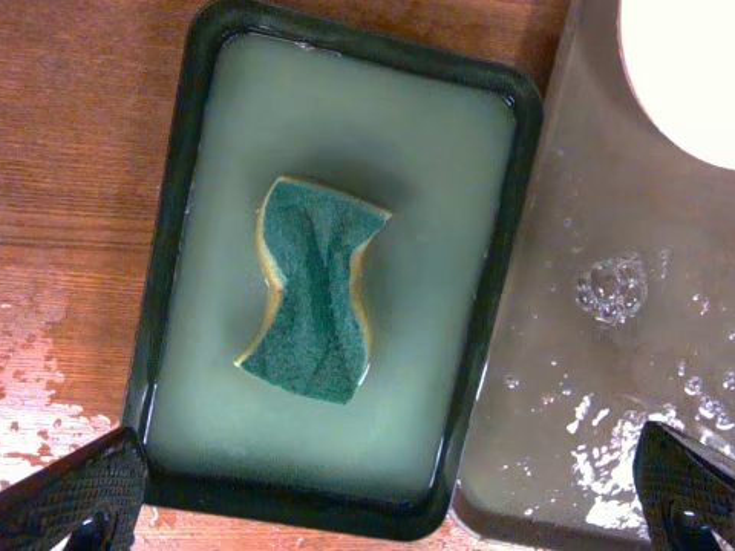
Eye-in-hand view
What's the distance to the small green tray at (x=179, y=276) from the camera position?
It's about 29.7 cm away.
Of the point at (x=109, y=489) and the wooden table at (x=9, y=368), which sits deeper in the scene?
The wooden table at (x=9, y=368), it's more distant.
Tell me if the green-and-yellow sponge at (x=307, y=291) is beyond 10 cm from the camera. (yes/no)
Yes.
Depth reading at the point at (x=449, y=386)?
31.2 cm, roughly.
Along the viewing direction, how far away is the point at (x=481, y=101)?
I'd estimate 29.6 cm.
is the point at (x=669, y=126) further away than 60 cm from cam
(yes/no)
No.
